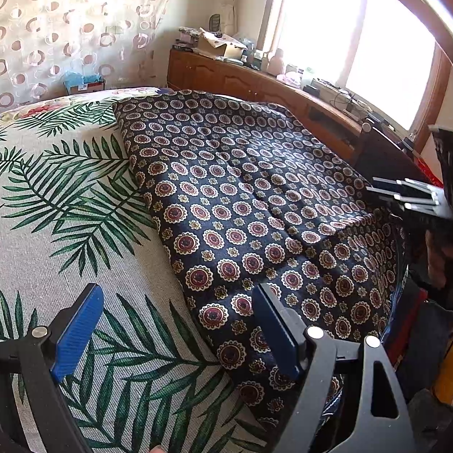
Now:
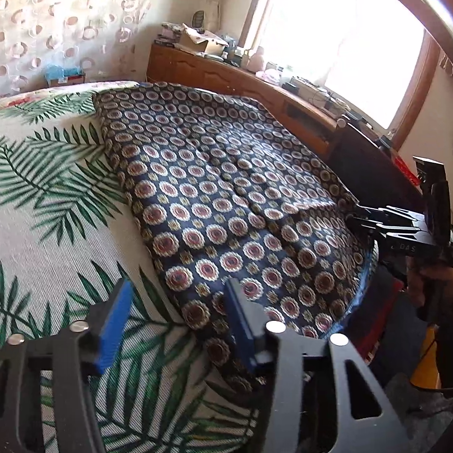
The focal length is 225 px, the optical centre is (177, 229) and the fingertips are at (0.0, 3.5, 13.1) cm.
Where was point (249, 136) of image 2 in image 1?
[280, 146]
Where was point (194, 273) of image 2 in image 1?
[230, 309]
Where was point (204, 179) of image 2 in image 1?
[237, 199]
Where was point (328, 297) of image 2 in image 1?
[363, 328]
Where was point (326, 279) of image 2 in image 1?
[362, 308]
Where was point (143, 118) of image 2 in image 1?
[169, 130]
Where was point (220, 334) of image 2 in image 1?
[256, 375]
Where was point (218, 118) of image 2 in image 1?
[247, 127]
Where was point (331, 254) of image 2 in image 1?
[368, 280]
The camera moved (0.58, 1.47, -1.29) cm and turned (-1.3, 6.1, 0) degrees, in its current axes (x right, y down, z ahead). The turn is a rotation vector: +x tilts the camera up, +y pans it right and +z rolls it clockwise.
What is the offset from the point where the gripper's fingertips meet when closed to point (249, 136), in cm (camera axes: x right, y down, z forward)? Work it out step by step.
Same point in image 1: (280, 146)
Lens distortion: too large to triangulate
Estimated depth ~ 26.1 cm
Right of the camera ~ 9.3 cm
Down from the camera ~ -12.0 cm
From the fingertips = (right, down, depth) - fingertips = (9.3, -12.0, 26.1) - (0.0, 3.5, 13.1) = (9.3, -15.5, 13.0) cm
Between the fingers? no
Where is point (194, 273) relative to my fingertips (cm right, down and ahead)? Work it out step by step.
Same point in image 1: (230, 309)
Lens distortion: too large to triangulate
Estimated depth ~ 12.6 cm
Right of the camera = (x - centre x) * depth / focal length = (194 - 177) * 12.6 / 225 = 1.0 cm
Down from the camera = (y - centre y) * depth / focal length = (273 - 229) * 12.6 / 225 = 2.5 cm
From the fingertips = (right, down, depth) - fingertips = (1.0, 2.5, 12.6) - (0.0, 3.5, 13.1) = (1.0, -1.0, -0.5) cm
Between the fingers? maybe
